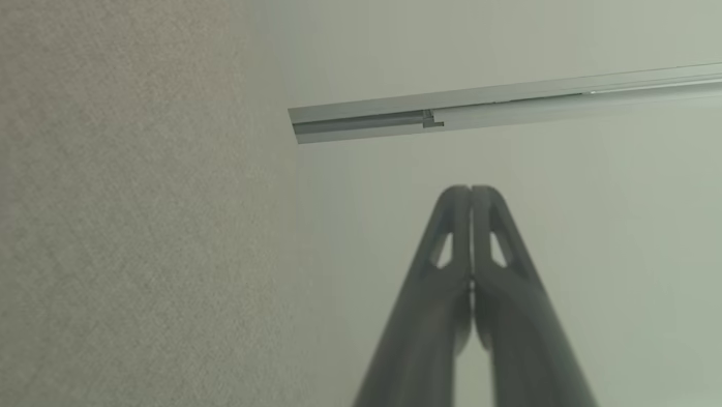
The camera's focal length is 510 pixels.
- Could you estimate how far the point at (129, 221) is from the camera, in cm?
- Approx. 23.9 cm.
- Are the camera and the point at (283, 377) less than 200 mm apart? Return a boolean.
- False
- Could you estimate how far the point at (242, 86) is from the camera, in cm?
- Approx. 36.3 cm.
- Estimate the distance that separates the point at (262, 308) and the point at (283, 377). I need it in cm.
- Approx. 6.5 cm.
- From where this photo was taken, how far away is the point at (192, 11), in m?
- Approx. 0.303 m.
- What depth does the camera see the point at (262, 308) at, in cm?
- Approx. 36.2 cm.
